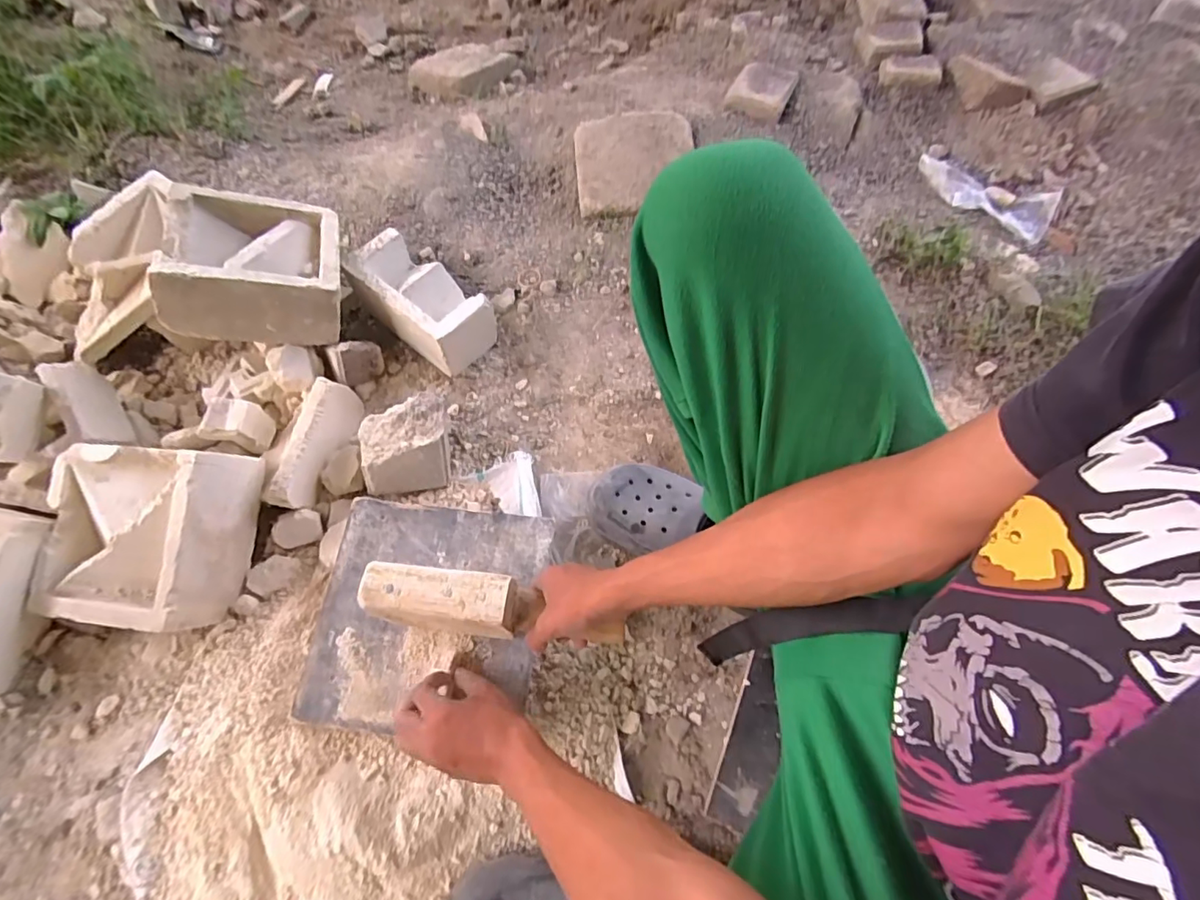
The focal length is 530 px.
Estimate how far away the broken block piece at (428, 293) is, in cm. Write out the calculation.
Edges: (357, 249), (486, 352)
Physical span ≈ 24.4 cm
Apparent span = √((486 - 357)² + (352 - 249)²) = 165 px
Depth = focal length · physical span / apparent span = 530 · 24.4 / 165 = 78.4 cm
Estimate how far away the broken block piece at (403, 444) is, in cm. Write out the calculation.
Edges: (410, 397), (409, 493)
Physical span ≈ 12.7 cm
Apparent span = √((410 - 409)² + (493 - 397)²) = 96 px
Depth = focal length · physical span / apparent span = 530 · 12.7 / 96 = 70.1 cm
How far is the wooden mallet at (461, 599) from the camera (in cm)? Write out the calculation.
Edges: (358, 587), (538, 612)
Physical span ≈ 17.5 cm
Apparent span = √((538 - 358)² + (612 - 587)²) = 182 px
Depth = focal length · physical span / apparent span = 530 · 17.5 / 182 = 51.0 cm
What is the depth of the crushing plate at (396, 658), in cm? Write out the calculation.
Edges: (419, 504), (386, 734)
Physical span ≈ 26.1 cm
Apparent span = √((419 - 386)² + (734 - 504)²) = 232 px
Depth = focal length · physical span / apparent span = 530 · 26.1 / 232 = 59.6 cm
